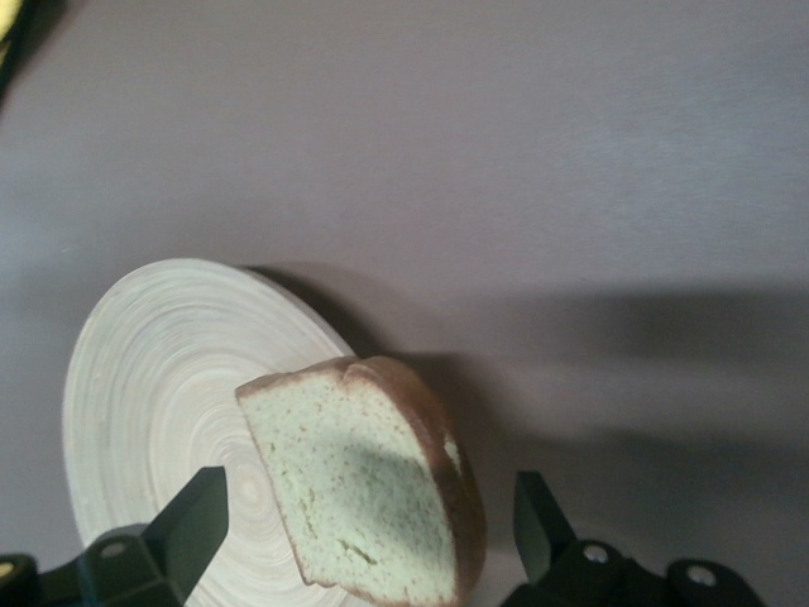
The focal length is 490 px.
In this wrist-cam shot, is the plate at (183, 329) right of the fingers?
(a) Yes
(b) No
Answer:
b
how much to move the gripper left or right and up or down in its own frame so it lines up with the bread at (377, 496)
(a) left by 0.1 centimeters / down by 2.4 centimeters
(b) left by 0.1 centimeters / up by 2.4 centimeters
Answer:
a
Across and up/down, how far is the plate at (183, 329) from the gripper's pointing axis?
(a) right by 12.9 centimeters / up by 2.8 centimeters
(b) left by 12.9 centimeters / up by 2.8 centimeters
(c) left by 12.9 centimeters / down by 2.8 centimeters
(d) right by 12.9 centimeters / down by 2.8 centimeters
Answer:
b
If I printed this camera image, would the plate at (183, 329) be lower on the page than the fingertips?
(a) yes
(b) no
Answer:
b
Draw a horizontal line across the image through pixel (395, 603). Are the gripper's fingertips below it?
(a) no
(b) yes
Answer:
a
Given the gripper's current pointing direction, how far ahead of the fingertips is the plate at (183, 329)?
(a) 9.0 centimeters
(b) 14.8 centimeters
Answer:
b
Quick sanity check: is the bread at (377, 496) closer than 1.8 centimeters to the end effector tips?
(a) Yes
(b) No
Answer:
b
